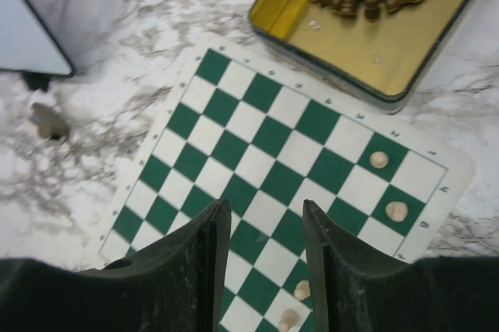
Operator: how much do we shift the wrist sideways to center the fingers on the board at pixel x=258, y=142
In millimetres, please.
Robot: left by 14 millimetres
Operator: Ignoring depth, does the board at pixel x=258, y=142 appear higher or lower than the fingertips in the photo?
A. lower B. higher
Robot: B
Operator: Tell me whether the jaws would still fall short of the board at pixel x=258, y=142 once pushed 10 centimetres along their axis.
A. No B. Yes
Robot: B
